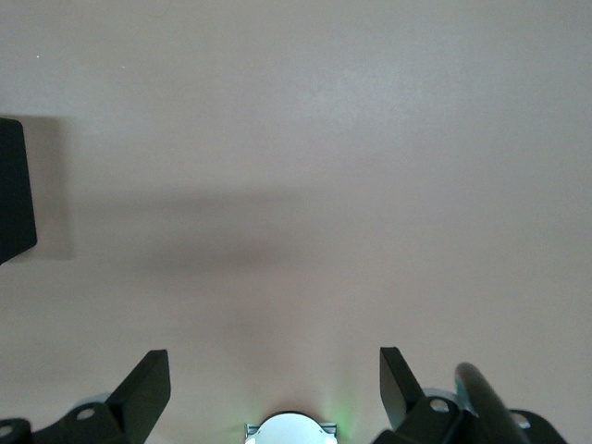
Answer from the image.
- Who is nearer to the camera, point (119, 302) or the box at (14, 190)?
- The box at (14, 190).
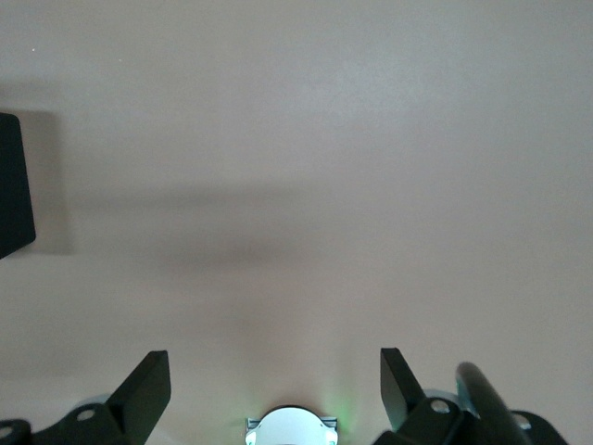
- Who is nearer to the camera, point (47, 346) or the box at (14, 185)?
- The box at (14, 185).
